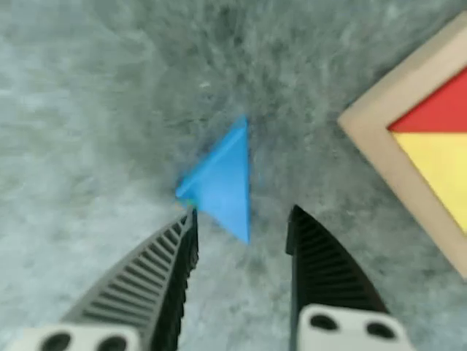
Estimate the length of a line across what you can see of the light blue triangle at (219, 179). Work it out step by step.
Real size ≈ 2.3 cm
Edge pixels: (182, 179), (249, 179)
Size in pixels = 249 − 182 = 67 px
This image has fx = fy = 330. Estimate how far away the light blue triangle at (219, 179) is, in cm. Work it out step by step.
Distance = focal length × real size / size in pixels = 330 × 2.3 / 67 = 11.3 cm
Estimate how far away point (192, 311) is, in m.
0.15
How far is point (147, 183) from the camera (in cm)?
11.4
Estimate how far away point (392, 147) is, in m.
0.10
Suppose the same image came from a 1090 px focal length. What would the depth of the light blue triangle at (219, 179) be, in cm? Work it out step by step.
Distance = focal length × real size / size in pixels = 1090 × 2.3 / 67 = 37.4 cm
